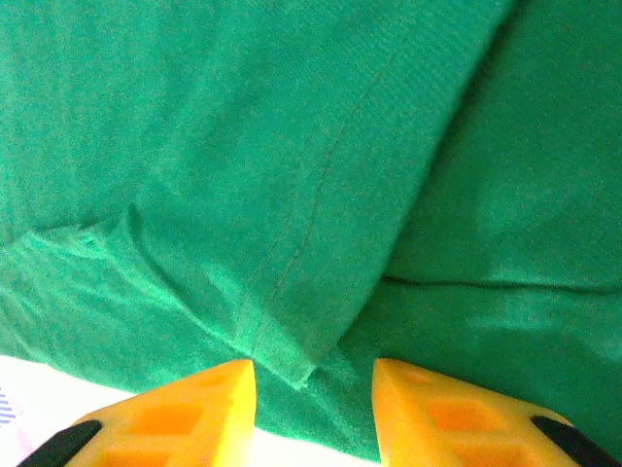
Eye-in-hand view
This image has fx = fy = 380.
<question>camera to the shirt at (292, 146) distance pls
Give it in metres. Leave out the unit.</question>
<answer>0.084</answer>
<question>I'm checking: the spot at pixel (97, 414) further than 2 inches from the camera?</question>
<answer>yes</answer>
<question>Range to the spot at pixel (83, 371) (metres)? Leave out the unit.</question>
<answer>0.236</answer>
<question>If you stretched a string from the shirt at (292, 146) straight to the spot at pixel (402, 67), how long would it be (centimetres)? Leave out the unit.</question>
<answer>2.9</answer>
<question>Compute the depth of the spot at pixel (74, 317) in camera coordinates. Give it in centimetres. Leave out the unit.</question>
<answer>21.4</answer>
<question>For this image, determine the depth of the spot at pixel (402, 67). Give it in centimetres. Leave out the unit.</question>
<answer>6.4</answer>
